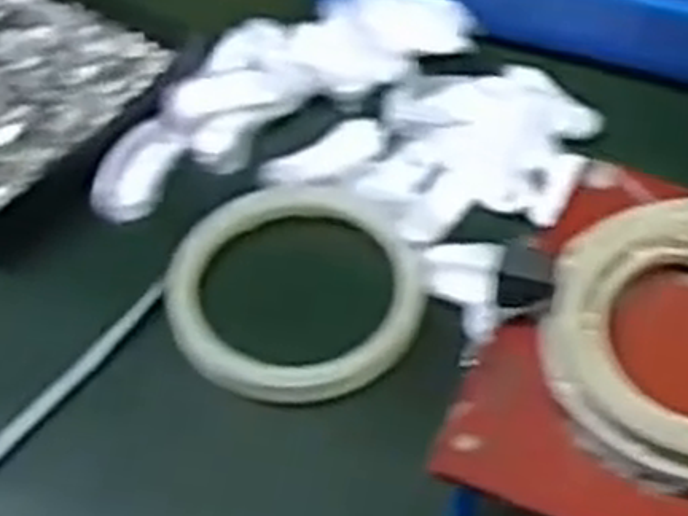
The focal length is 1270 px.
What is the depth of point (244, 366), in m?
0.637
